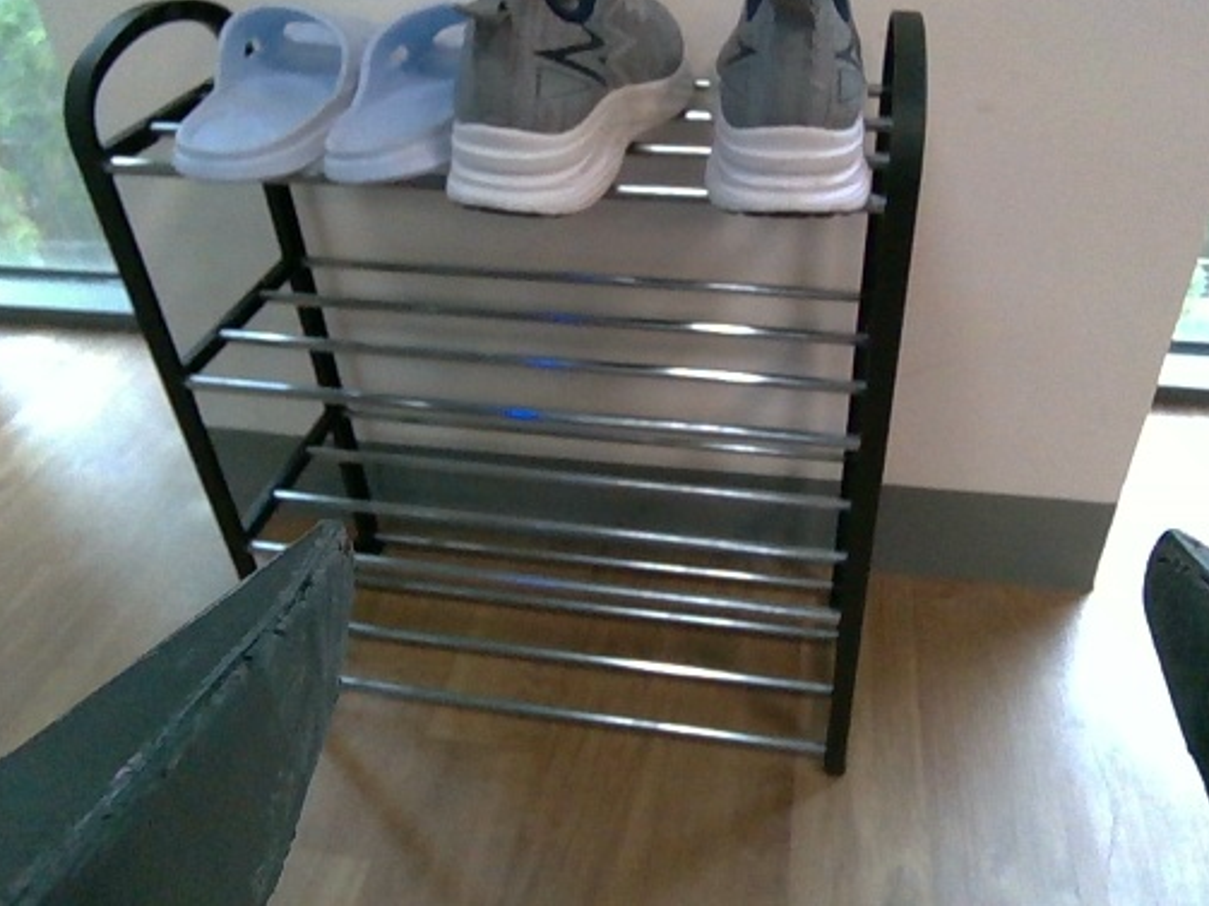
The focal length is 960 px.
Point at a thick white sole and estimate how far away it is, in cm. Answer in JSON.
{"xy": [779, 167], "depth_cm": 47.6}
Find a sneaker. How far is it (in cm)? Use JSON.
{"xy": [570, 70], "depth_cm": 48.6}
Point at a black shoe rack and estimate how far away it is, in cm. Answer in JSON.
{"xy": [551, 563], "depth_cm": 99.0}
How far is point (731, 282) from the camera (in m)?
0.756
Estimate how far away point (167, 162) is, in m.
0.561
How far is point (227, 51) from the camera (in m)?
0.556
